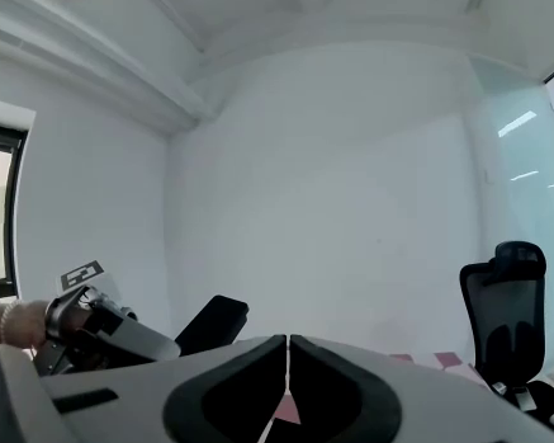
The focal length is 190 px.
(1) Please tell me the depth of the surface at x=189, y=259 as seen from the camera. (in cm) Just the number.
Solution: 142
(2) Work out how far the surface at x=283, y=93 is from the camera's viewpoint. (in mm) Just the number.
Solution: 1245
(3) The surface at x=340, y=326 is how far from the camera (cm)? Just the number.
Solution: 101
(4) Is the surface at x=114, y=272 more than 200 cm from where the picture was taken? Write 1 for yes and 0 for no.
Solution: 0
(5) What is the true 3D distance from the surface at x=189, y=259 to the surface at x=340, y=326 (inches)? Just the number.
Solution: 47
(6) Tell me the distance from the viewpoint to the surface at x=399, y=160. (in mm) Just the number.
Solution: 963
